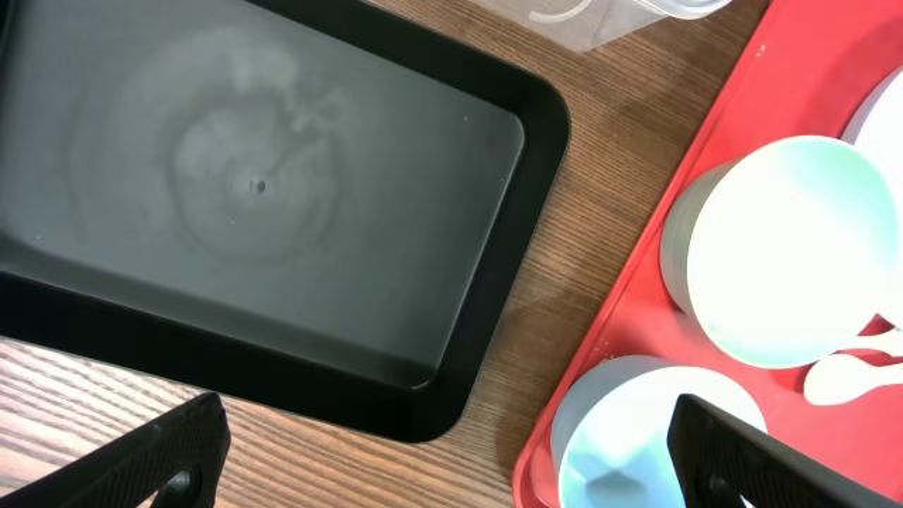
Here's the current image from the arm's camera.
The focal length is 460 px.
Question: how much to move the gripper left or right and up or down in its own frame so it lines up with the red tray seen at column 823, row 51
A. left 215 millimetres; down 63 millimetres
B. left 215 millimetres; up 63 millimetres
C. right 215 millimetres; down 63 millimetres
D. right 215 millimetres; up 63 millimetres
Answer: D.

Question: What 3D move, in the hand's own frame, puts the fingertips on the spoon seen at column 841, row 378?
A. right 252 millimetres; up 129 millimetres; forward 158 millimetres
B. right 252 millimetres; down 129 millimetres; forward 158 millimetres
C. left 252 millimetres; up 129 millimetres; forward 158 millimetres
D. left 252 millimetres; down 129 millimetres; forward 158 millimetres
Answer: B.

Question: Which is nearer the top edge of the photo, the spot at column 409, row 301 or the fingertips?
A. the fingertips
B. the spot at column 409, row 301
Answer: B.

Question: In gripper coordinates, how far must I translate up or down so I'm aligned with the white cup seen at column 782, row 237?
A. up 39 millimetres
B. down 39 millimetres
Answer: B.

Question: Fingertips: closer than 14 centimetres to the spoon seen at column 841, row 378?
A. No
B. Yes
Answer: A.

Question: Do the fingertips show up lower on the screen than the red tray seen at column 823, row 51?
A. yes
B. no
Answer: A.

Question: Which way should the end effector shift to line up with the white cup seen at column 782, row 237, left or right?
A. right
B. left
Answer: A.

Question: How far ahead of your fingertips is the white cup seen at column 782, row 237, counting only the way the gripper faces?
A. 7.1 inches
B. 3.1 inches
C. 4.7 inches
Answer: A.

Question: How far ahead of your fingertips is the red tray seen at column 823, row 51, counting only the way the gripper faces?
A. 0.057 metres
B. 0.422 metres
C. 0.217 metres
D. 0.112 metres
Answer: C.

